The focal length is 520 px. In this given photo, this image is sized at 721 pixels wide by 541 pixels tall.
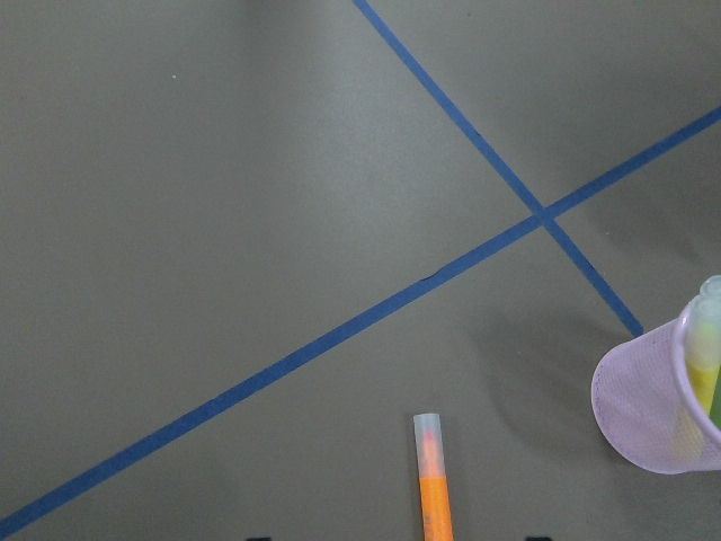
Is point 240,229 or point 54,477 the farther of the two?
point 240,229

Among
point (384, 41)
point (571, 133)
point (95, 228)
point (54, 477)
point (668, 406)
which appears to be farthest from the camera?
point (384, 41)

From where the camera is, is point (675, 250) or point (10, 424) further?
point (675, 250)

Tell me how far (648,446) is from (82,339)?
34.0 centimetres

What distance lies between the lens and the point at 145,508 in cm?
29.5

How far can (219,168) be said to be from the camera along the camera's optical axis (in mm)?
380

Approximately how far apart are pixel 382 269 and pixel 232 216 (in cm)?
11.1

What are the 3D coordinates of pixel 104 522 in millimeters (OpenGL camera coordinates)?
(-143, -140, -291)

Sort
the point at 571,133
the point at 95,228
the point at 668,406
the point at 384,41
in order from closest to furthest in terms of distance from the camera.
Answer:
the point at 668,406
the point at 95,228
the point at 571,133
the point at 384,41

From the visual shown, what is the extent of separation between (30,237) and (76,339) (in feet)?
0.274

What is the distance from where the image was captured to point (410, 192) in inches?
14.93

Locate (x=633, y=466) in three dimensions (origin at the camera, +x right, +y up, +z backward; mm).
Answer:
(164, -116, -313)

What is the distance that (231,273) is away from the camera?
13.78 inches

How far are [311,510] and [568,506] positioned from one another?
0.490 ft

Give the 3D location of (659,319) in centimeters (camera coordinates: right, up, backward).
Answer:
(20.1, -3.1, -35.1)

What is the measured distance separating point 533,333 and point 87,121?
0.356 meters

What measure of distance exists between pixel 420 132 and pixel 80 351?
0.919 ft

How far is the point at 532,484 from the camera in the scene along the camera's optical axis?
30.8cm

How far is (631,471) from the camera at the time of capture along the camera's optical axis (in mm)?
312

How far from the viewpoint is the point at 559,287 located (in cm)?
35.6

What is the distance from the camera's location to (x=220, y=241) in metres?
0.358

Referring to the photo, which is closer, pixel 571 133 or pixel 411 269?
pixel 411 269

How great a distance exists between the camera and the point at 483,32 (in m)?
0.440
